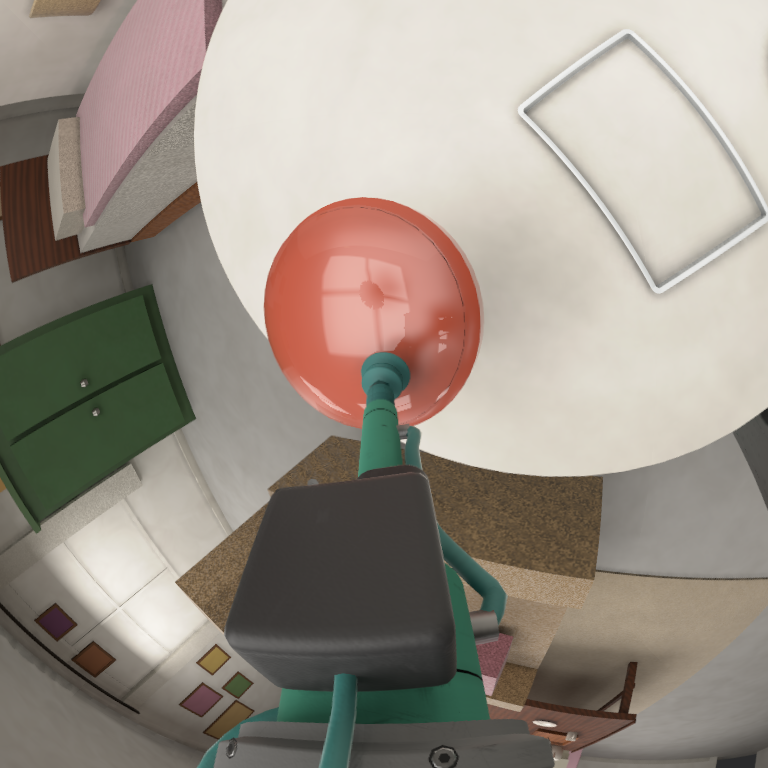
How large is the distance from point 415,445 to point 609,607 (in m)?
2.16

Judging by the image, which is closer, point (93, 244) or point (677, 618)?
point (677, 618)

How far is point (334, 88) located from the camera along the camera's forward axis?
1.260 ft

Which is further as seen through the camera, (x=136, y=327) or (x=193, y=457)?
(x=193, y=457)

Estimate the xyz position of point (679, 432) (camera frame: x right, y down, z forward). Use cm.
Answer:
(40.1, 6.6, 34.5)

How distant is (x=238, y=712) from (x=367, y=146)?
705.0cm

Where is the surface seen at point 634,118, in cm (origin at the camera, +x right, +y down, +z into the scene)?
(27.9, -29.6, 23.0)

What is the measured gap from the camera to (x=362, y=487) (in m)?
0.06

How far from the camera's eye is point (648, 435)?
14.71 inches

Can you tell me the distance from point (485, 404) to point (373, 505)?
46.3 cm

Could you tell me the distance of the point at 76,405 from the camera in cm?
191.2

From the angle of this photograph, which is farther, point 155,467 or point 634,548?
point 155,467

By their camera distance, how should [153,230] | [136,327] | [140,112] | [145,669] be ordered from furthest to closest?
[145,669], [136,327], [153,230], [140,112]

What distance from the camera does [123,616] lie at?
96.66 inches

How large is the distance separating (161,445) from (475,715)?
3.93 m

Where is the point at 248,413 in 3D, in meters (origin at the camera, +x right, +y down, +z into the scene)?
(-0.955, 0.208, 2.305)

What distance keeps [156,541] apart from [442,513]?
373.9 cm

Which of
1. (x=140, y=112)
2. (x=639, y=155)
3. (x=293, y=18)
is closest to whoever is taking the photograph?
(x=639, y=155)

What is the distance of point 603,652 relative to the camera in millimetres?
1537

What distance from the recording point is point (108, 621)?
7.482ft

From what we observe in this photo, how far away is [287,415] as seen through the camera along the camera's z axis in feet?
6.74

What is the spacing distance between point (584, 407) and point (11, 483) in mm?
3190

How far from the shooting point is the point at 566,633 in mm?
1630
